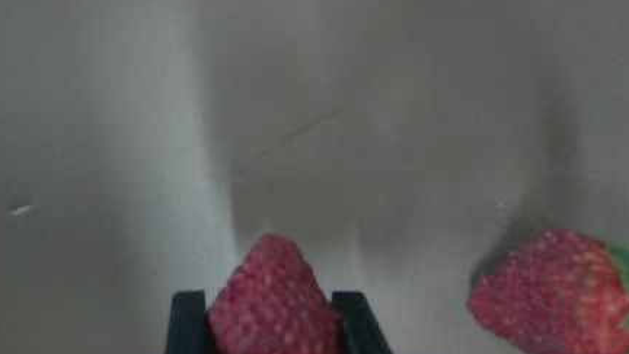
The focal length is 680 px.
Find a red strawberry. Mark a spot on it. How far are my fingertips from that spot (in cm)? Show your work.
Where the fingertips would meet: at (268, 334), depth ≈ 16.0 cm
Red strawberry: at (274, 325), depth ≈ 14.0 cm
Ahead = object depth − fingertip depth = 14.0 − 16.0 = -2.0 cm
Right of the fingertips ≈ 0.0 cm
Down from the fingertips ≈ -0.9 cm
Distance = √(ahead² + right² + down²) = √((-2.0)² + 0.0² + (-0.9)²) = 2.2 cm
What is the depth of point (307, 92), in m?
0.173
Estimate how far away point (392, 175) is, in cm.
17.4
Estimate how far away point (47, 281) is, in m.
0.190
